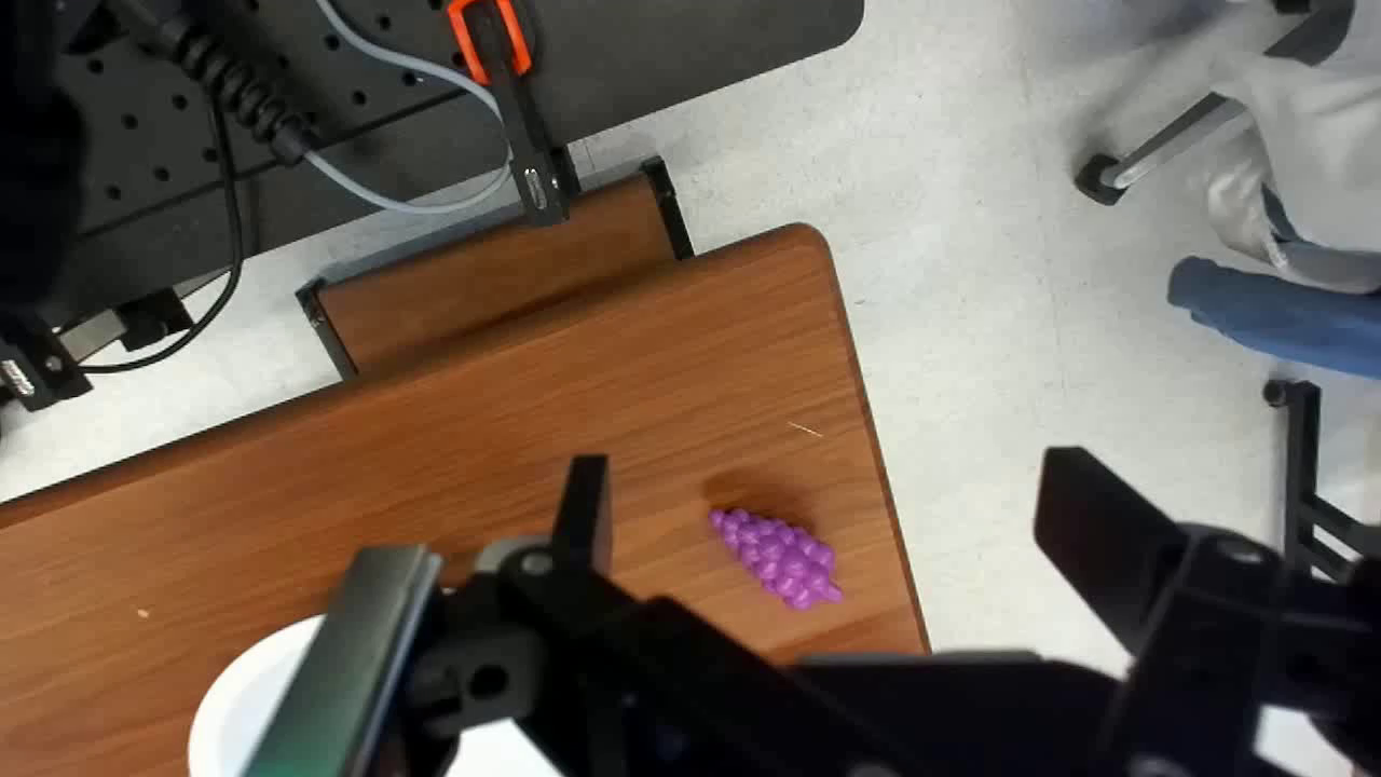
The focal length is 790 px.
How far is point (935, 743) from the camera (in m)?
0.083
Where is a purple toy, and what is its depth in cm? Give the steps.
Location: (789, 559)
Edge pixels: (713, 510), (840, 597)
Apparent span = sqrt((840 - 713)^2 + (597 - 510)^2) = 154 px
True span ≈ 8.6 cm
Distance from the camera = focal length * true span / apparent span = 790 * 8.6 / 154 = 44.1 cm
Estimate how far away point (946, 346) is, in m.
1.318
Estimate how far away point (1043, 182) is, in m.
1.210
